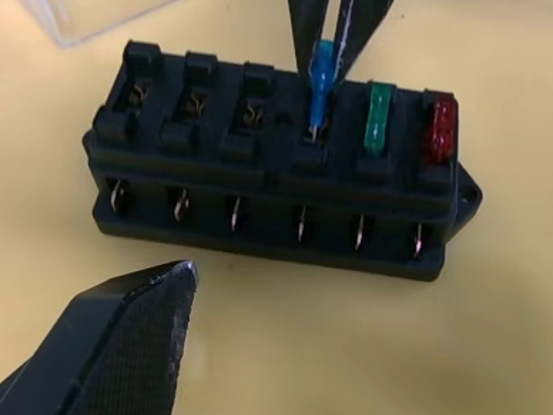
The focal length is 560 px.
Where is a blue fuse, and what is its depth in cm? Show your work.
Location: (319, 86)
Edges: (318, 133), (324, 39)
Size in pixels = sqrt((324 - 318)^2 + (133 - 39)^2) = 94 px
Actual size: about 2.2 cm
Depth = focal length * actual size / size in pixels = 560 * 2.2 / 94 = 13.1 cm
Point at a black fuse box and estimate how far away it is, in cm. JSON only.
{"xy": [280, 187], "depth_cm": 13.3}
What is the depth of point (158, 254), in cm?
14.7
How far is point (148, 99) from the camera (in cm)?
13.8
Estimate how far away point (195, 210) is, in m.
0.144
